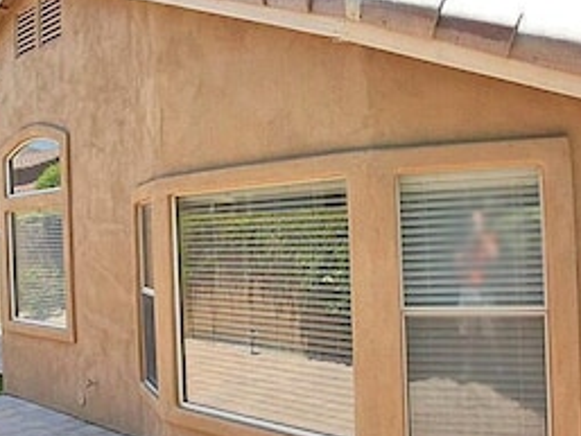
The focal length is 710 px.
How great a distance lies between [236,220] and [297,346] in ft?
4.28

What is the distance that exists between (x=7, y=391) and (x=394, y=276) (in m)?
8.91

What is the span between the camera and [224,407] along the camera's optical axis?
6842 millimetres

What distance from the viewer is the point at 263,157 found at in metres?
6.28

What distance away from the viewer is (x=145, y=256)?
28.0 feet

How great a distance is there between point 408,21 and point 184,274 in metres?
3.53

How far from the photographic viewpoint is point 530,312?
523 centimetres

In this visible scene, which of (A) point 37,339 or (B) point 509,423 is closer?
(B) point 509,423

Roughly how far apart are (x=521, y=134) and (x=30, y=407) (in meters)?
8.86

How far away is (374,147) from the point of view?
5.53 metres

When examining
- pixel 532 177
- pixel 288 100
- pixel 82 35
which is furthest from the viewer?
pixel 82 35

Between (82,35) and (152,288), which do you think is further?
(82,35)

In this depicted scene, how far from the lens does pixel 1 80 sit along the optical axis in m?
11.7

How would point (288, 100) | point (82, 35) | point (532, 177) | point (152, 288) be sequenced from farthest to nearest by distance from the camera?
point (82, 35) > point (152, 288) > point (288, 100) > point (532, 177)

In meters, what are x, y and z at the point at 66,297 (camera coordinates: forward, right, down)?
(10.16, -3.30, 1.16)

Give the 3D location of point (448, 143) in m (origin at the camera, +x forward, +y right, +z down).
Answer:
(5.28, 1.12, -0.54)

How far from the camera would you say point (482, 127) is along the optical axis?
5230mm

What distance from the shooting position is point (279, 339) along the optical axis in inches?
251

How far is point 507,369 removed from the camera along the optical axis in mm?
5308

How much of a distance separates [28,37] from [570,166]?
882 cm

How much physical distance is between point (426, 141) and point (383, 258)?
3.03ft

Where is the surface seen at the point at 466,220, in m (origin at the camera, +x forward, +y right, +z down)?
(5.37, 1.27, 0.02)

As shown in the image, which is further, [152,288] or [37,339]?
[37,339]
